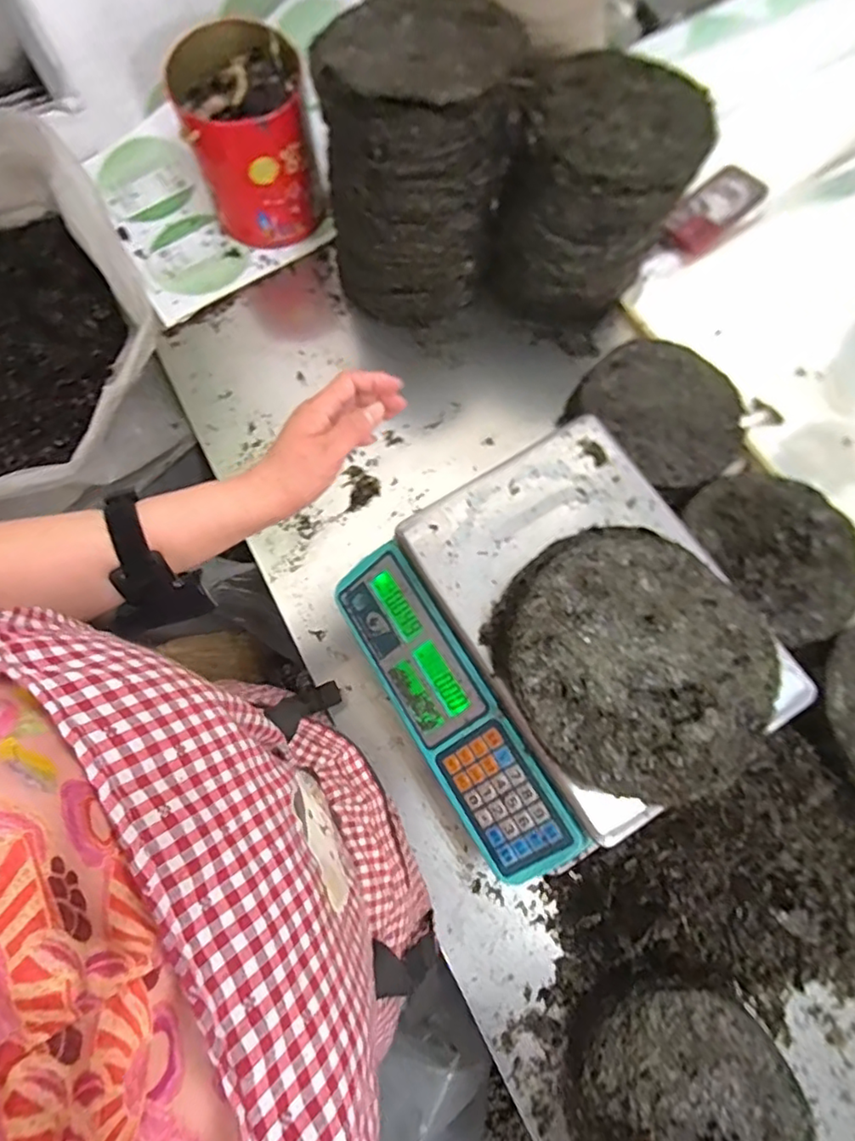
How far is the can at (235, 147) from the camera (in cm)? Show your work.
Edge pixels: (214, 20), (290, 244)
True span ≈ 30.1 cm
Span in pixels = √((290 - 214)² + (244 - 20)²) = 237 px
Focal length ≈ 600 px
Depth = focal length · true span / span in pixels = 600 · 30.1 / 237 = 76.2 cm
